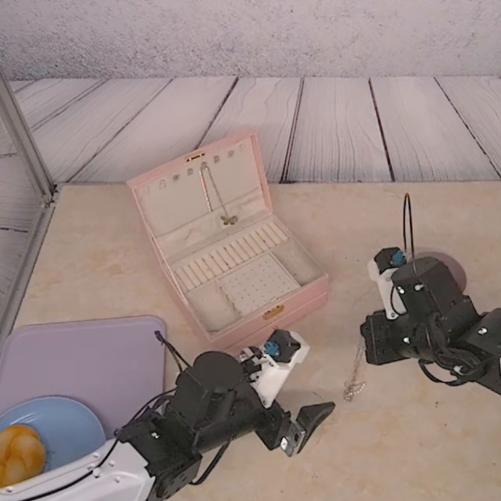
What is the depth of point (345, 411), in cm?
91.6
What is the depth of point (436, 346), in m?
0.652
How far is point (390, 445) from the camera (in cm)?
88.2
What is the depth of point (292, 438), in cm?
72.6
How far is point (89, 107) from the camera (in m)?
1.126
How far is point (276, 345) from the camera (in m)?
0.700
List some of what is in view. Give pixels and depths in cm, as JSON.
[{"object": "pink jewelry box", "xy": [231, 266], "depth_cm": 101.8}, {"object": "silver butterfly necklace", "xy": [205, 169], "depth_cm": 97.8}]
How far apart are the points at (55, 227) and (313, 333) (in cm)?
57.1
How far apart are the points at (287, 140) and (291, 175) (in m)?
0.102
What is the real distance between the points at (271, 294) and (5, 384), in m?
0.451
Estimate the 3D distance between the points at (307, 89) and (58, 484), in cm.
79.3
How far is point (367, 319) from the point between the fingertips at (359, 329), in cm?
10.8
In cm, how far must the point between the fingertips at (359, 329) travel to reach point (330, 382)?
13.8
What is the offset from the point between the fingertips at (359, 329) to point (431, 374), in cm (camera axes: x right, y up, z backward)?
7.7, -3.6, 12.0
